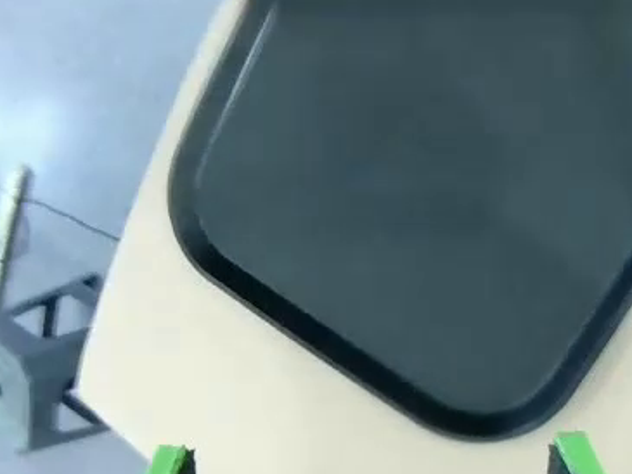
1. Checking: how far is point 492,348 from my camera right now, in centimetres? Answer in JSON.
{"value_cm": 31.4}
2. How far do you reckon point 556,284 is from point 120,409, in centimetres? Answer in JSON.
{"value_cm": 32.2}
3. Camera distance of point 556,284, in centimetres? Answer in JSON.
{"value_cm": 29.7}
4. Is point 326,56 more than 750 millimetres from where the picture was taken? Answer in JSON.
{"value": false}
